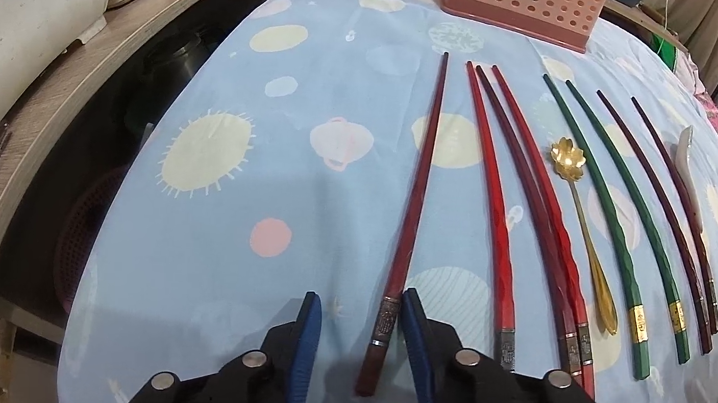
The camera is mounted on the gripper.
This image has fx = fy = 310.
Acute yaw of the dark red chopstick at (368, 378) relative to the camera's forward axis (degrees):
18
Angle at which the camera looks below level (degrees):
57
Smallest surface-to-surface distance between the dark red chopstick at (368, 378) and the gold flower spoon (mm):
73
